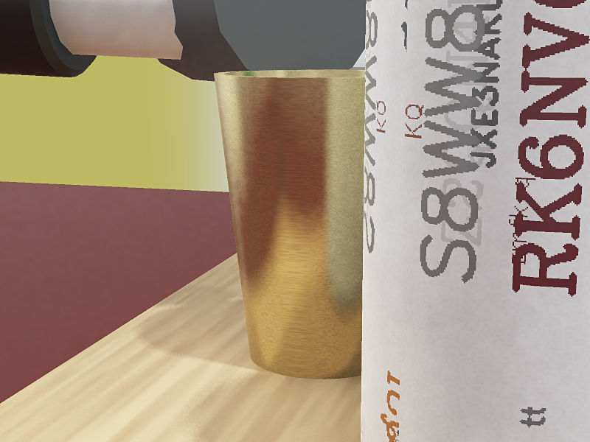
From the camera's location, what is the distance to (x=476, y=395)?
0.585 ft

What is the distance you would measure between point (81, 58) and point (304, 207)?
0.492 feet

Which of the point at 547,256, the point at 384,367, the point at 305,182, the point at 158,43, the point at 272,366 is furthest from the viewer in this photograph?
the point at 158,43

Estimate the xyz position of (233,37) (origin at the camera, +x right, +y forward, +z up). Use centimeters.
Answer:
(-2.1, 31.1, 6.1)

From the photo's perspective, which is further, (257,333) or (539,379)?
(257,333)

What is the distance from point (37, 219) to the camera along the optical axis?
4510 mm

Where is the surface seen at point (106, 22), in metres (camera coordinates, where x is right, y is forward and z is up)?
(-0.069, 0.343, 0.073)

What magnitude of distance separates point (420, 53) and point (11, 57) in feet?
0.737

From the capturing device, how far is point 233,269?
0.421 meters

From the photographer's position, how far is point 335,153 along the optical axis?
0.265m

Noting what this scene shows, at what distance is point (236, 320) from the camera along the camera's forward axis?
0.346 meters

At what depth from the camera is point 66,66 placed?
36.3cm

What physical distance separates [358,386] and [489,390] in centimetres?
10.6

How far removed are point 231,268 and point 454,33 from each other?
0.875 ft

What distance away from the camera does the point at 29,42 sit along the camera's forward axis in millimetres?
345

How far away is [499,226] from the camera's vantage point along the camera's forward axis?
170 millimetres

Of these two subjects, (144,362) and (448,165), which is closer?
(448,165)
